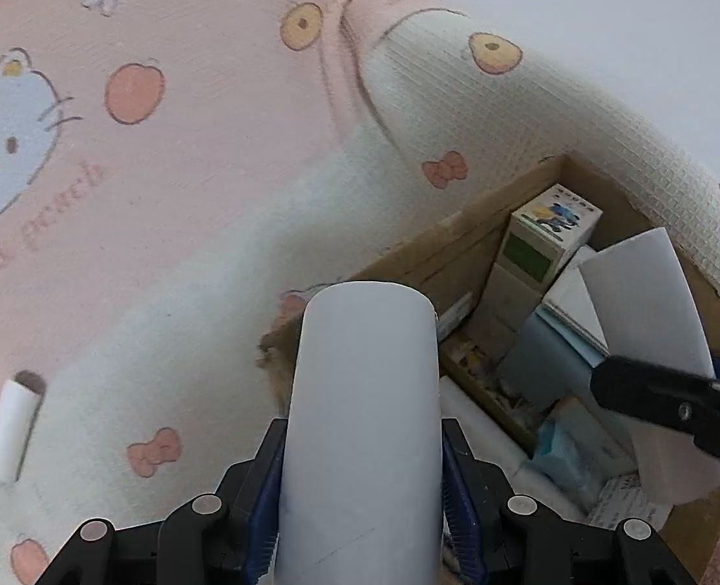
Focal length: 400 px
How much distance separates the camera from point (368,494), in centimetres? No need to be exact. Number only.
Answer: 8
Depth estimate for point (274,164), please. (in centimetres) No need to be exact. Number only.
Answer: 44
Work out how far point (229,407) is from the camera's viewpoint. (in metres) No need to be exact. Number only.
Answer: 0.33
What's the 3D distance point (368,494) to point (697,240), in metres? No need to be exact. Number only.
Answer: 0.32
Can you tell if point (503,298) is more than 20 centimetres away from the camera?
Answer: yes
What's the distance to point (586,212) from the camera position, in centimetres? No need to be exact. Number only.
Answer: 27
